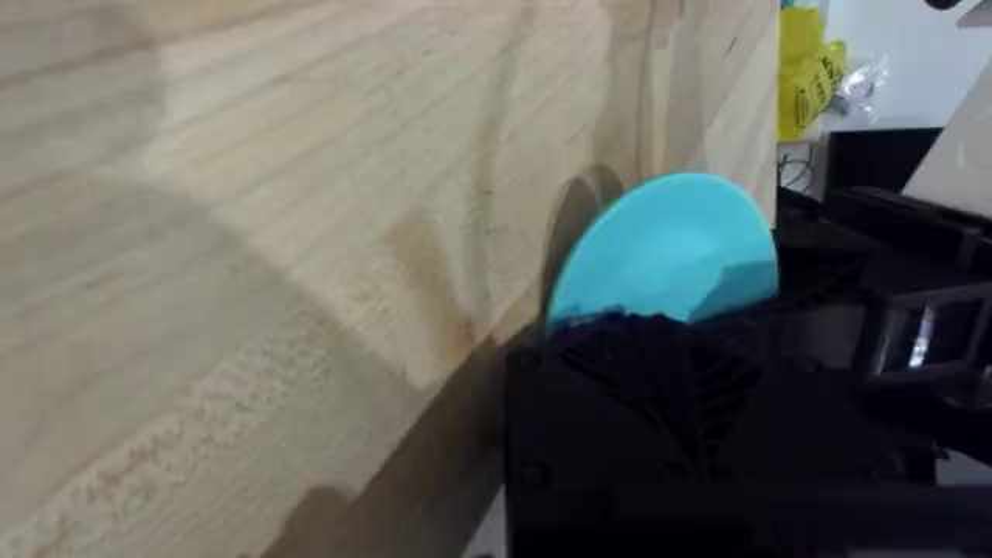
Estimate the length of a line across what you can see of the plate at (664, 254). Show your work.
Real size ≈ 6.8 cm
Opposite edges: (569, 255), (772, 241)
Size in the image = √((772 − 569)² + (255 − 241)²) = 203 px
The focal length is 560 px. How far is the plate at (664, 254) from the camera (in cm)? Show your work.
Distance from the camera = focal length × real size / size in the image = 560 × 6.8 / 203 = 18.8 cm
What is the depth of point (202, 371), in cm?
8.9
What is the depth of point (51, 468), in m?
0.072
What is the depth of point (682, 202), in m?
0.169
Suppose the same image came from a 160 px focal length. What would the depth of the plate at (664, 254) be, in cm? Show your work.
Distance from the camera = focal length × real size / size in the image = 160 × 6.8 / 203 = 5.4 cm
